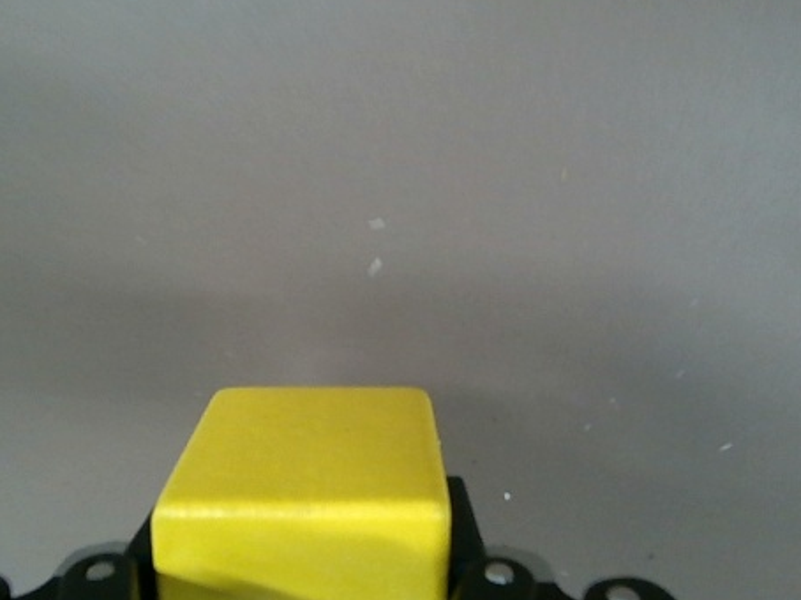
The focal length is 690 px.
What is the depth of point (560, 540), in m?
0.268
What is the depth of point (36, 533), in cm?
27.7
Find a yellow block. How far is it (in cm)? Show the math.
Pixel: (302, 510)
Edge pixels: (152, 537), (449, 537)
Apparent size = 449 - 152 = 297 px
Actual size ≈ 5.1 cm
Distance = focal length · actual size / apparent size = 690 · 5.1 / 297 = 11.8 cm
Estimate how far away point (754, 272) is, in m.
0.242
